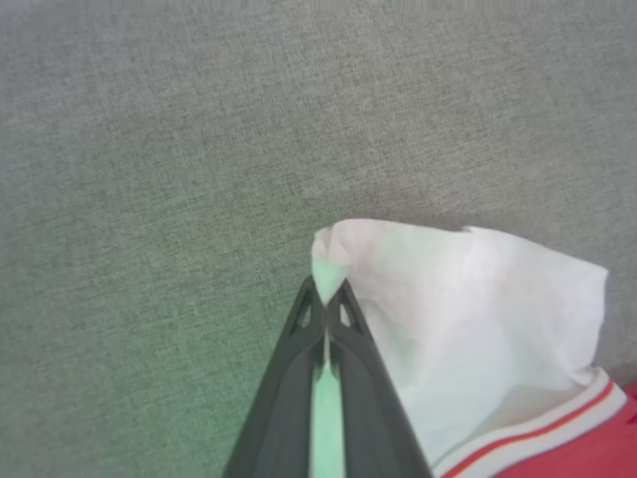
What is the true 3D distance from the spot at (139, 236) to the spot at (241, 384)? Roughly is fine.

About 6 cm, straight-line.

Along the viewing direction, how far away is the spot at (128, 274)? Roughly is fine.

10 cm, roughly.

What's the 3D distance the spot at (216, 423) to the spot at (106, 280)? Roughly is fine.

Somewhere around 6 cm.

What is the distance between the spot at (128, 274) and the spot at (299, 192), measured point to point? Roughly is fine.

6 cm or so.

